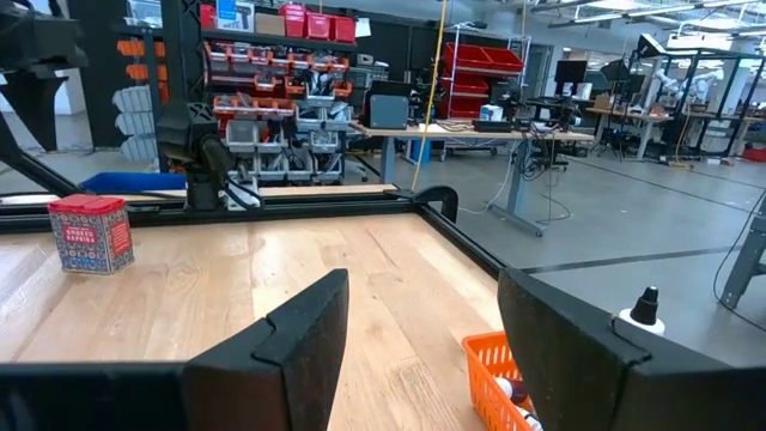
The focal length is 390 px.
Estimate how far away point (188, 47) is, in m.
0.531
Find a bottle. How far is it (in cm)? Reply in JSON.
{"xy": [644, 310], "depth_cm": 25.9}
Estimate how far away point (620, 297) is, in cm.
216.2
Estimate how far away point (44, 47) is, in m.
0.363
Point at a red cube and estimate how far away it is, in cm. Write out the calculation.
Location: (89, 217)
Endpoints: (83, 194), (101, 273)
Size in pixels = sqrt((101 - 83)**2 + (273 - 194)**2) = 81 px
True size ~ 9.6 cm
Distance = focal length * true size / size in pixels = 390 * 9.6 / 81 = 46.2 cm
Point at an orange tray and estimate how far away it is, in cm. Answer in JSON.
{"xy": [487, 352], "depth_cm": 30.4}
